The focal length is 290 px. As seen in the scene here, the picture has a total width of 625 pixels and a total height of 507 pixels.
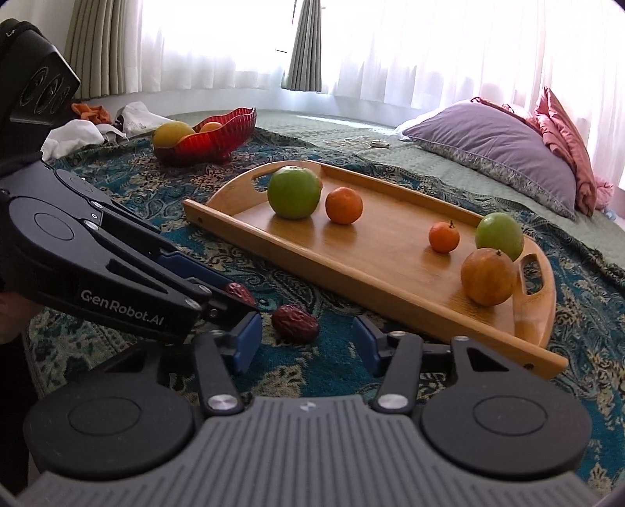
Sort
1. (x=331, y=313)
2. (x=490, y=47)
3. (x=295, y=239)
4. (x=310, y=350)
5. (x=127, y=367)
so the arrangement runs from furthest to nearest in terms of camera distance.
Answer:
(x=490, y=47) → (x=295, y=239) → (x=331, y=313) → (x=310, y=350) → (x=127, y=367)

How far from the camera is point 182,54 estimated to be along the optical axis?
3.252ft

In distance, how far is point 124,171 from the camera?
1.408 ft

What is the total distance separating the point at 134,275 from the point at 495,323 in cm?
24.2

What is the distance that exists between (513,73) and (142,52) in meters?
1.739

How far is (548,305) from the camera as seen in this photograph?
0.174 metres

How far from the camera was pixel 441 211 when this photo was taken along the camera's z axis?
0.373m

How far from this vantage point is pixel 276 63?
148.3 cm

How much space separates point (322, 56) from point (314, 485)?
188.2 cm

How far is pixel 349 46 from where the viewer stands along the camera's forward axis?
1.441 metres

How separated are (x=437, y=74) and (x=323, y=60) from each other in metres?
0.702

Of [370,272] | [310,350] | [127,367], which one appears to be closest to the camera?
[127,367]

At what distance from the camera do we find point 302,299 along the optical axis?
21.3 cm

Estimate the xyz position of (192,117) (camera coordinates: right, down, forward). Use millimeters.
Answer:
(-495, -557, 1071)

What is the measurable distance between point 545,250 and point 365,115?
1537 mm

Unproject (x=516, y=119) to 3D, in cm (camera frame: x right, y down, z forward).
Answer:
(74.7, -46.9, 77.6)

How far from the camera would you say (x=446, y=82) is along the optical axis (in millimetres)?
1272

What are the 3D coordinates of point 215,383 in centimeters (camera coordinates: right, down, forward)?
(-2.3, 3.3, 6.4)

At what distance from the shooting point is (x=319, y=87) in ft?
5.218

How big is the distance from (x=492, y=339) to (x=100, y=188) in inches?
20.01

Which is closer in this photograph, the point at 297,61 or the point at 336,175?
the point at 336,175

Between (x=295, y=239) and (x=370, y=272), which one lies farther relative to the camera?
(x=295, y=239)

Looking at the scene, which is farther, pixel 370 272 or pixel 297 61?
pixel 297 61
